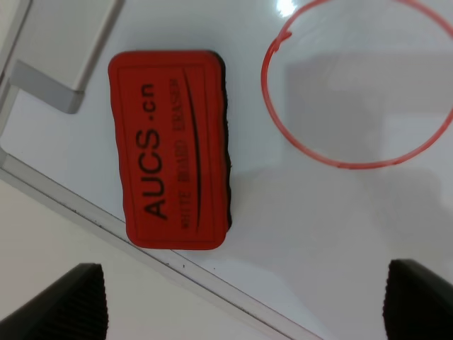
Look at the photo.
What length does the eraser have? Answer in cm. Number only.
Answer: 10.4
Find the true width of the eraser. Answer in cm. Number only.
Answer: 5.7
depth from camera for the eraser
Answer in cm. Number only.
Answer: 21.4
